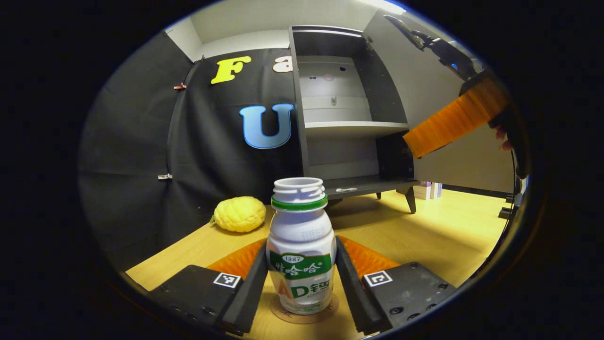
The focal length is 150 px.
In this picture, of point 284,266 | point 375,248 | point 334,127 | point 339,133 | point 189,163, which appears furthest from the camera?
point 189,163

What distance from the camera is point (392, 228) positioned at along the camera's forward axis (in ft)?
1.167

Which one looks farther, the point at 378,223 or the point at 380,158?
the point at 380,158

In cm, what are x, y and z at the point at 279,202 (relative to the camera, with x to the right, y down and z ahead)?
(-1.4, 2.4, 10.2)

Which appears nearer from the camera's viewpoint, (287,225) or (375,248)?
(287,225)

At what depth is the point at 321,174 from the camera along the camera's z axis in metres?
0.642

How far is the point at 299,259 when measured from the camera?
0.091 metres

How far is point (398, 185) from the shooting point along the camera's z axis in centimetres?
39.5

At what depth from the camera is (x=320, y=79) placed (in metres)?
0.644

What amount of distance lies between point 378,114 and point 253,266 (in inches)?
28.81

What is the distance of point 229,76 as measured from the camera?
0.778 m

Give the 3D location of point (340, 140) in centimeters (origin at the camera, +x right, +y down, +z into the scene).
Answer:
(17.7, -15.4, 62.6)

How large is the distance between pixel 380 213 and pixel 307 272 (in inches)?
19.36

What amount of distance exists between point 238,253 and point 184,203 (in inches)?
38.65

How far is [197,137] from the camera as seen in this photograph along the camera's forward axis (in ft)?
2.519

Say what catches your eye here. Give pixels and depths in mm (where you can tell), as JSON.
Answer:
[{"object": "yellow knobbly fruit", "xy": [239, 214], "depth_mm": 412}, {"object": "round brown coaster", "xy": [306, 319]}, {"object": "capless drink bottle", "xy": [301, 245], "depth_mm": 94}]

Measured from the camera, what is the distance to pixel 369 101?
2.068ft

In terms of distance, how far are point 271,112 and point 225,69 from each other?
0.604 meters
